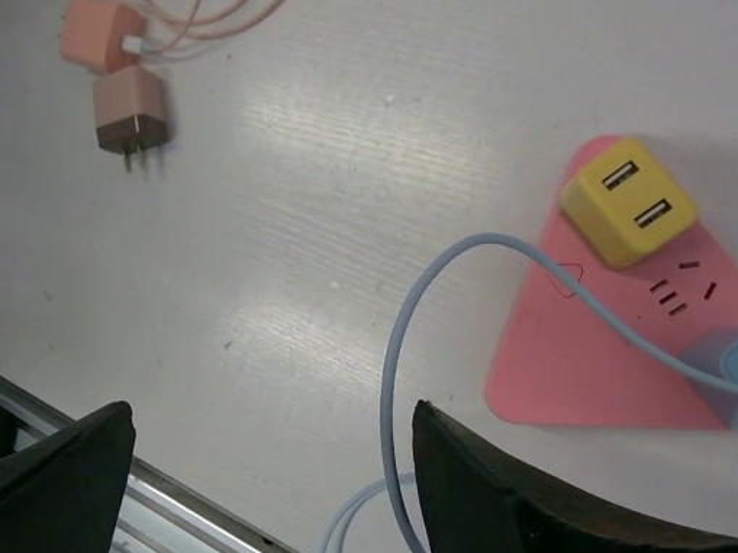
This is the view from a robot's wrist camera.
- width across the yellow plug: 0.037 meters
- the yellow plug distance from viewpoint: 0.205 meters
- depth at the pink triangular power strip: 0.254 meters
- distance from the pink triangular power strip at <563, 370> to the yellow plug at <621, 199>: 0.081 meters
